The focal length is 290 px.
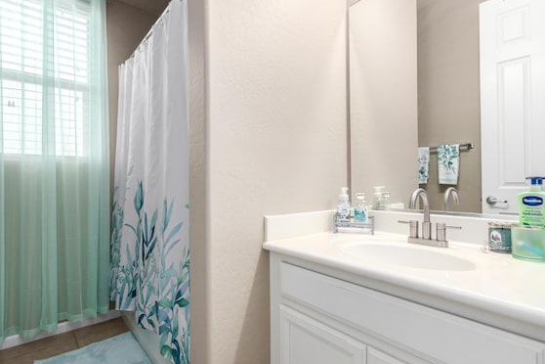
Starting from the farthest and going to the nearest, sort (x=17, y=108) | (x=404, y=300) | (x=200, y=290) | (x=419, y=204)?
(x=17, y=108), (x=419, y=204), (x=200, y=290), (x=404, y=300)

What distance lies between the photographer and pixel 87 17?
2.02 meters

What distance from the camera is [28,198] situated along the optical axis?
181 cm

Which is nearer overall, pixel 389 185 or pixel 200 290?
pixel 200 290

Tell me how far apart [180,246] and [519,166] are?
1.32m

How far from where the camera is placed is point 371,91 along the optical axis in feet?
4.36

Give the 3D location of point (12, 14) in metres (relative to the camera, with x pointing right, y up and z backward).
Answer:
(-1.54, 0.99, -1.75)

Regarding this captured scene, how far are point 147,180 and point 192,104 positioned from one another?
78 centimetres

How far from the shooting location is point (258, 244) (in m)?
1.07

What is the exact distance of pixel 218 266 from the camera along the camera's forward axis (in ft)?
3.20

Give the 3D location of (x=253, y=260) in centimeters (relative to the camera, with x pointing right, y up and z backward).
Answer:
(-7, -29, -106)

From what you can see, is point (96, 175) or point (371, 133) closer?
point (371, 133)

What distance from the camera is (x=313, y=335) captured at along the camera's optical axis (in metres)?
0.87

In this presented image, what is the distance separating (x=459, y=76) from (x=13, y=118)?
7.72 ft

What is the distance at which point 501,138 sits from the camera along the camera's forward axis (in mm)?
937

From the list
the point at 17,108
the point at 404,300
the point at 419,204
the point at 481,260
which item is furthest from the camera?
the point at 17,108

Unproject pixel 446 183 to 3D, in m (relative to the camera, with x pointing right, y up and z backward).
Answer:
(0.67, -0.01, -1.08)

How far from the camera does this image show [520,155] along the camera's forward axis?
897 mm

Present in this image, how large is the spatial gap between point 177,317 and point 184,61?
3.76 feet

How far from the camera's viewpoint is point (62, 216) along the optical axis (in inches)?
75.9

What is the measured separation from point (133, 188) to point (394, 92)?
1.60 m

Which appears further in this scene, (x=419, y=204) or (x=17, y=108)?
(x=17, y=108)

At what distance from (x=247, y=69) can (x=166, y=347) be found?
1.24 m
